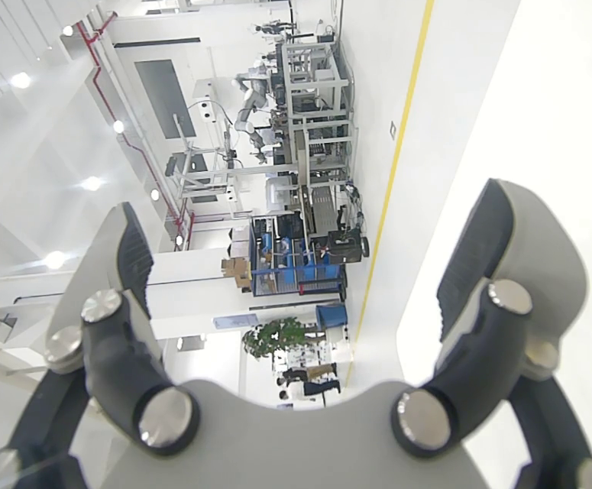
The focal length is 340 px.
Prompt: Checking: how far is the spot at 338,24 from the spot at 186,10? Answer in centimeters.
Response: 281.5 centimeters

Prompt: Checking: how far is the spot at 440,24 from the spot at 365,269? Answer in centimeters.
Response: 313.6 centimeters

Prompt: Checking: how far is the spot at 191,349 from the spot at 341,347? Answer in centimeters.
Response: 315.0 centimeters

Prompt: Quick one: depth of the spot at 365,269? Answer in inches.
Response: 175.4 inches

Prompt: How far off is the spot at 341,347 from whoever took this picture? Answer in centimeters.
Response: 634.0 centimeters

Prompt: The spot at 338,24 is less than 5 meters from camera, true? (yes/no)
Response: yes

